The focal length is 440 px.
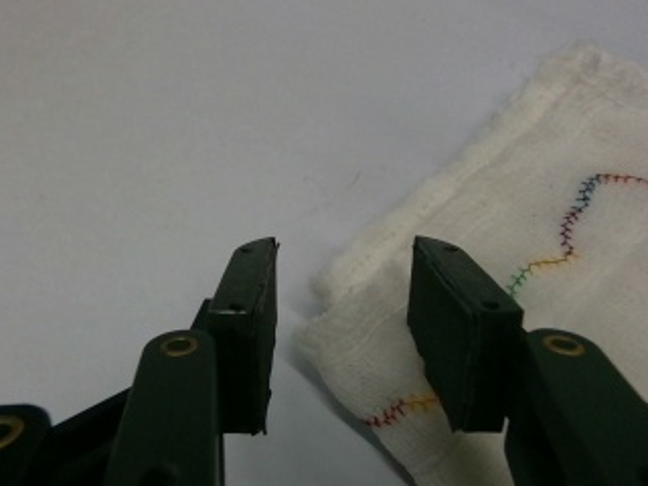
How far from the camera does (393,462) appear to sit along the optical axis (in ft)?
0.301

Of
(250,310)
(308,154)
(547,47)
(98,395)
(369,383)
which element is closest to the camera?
(250,310)

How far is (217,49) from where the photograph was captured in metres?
0.174

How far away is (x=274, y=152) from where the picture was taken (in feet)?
0.493

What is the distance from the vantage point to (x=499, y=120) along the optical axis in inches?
6.19

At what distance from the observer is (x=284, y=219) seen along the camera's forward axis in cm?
13.8

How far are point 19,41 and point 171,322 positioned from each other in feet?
0.474

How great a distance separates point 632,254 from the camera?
0.133 metres

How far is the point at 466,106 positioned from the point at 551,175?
0.125 feet

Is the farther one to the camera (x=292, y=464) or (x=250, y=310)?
(x=292, y=464)

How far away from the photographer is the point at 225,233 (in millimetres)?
136

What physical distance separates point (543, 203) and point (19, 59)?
0.203m

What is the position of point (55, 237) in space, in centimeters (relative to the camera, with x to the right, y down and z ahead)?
(-8.4, -0.2, 13.5)

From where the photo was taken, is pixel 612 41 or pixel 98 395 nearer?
pixel 98 395

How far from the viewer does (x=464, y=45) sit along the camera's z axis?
0.175 meters

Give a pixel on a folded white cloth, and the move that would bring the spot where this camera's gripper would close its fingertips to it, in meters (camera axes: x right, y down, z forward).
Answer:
(588,252), offset (0.074, -0.004, 0.021)

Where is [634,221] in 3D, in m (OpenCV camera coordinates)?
(0.094, -0.006, 0.137)

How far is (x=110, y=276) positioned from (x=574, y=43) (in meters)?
0.190
